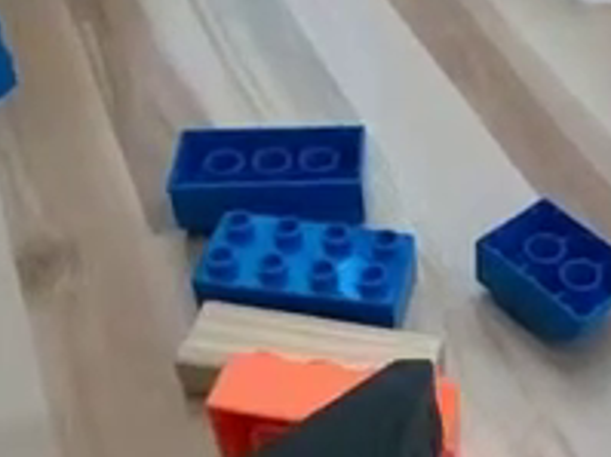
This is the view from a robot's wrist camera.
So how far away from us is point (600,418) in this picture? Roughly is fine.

0.29 m

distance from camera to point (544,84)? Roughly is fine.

0.42 m

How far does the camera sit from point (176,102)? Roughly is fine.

0.43 m

